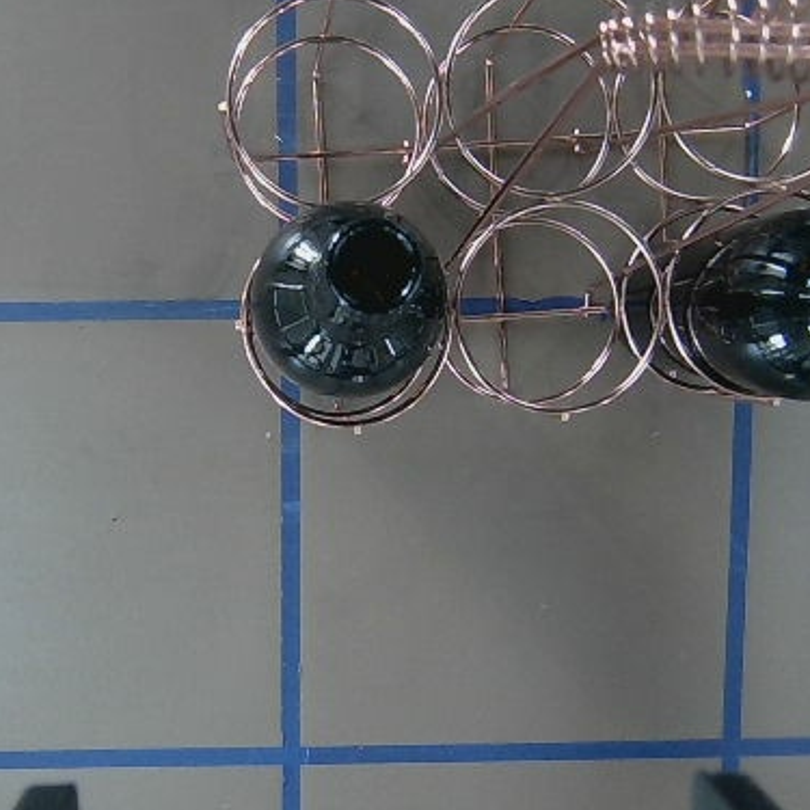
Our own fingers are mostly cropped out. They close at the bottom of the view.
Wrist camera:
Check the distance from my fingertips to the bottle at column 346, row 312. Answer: Approximately 5.5 in
